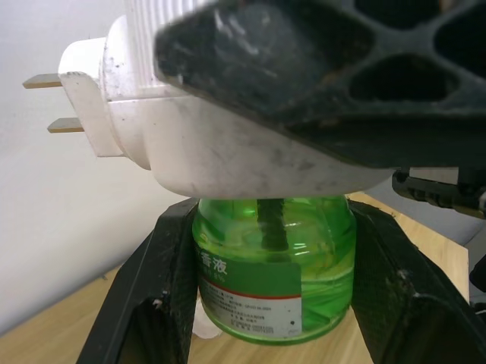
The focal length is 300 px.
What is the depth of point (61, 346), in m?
0.21
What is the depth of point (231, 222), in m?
0.07
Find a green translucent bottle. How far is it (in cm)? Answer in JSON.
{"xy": [276, 258], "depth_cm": 6.1}
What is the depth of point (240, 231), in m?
0.07
